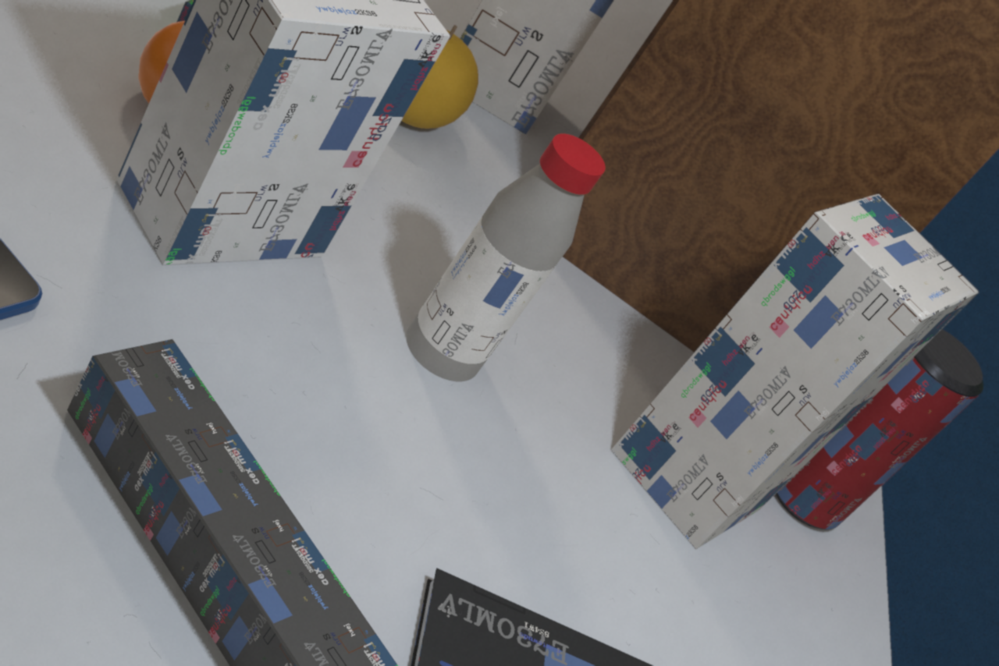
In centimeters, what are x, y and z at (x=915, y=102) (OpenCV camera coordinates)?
(23.2, -12.9, 75.0)

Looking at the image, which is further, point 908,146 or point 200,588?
point 908,146

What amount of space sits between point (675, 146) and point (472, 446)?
0.236m

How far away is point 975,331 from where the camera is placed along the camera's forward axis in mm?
3101

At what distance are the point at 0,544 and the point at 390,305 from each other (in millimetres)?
280

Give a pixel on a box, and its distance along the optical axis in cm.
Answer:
[791, 365], 67.5 cm

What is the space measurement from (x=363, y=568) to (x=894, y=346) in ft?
0.887

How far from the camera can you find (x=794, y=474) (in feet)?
2.521

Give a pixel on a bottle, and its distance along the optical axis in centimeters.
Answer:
(504, 261), 67.8 centimeters

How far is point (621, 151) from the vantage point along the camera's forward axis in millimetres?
825

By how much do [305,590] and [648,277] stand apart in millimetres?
393

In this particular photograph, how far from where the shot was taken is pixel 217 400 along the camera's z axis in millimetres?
635

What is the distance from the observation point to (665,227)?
83.9 centimetres

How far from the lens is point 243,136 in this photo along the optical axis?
0.637m

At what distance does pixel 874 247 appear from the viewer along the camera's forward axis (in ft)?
2.147

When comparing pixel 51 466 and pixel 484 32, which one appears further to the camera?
pixel 484 32

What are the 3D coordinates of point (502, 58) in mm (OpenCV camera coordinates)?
(2, -191, 932)

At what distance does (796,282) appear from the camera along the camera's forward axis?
66.4 cm

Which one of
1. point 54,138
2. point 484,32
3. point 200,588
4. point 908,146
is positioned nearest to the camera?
point 200,588
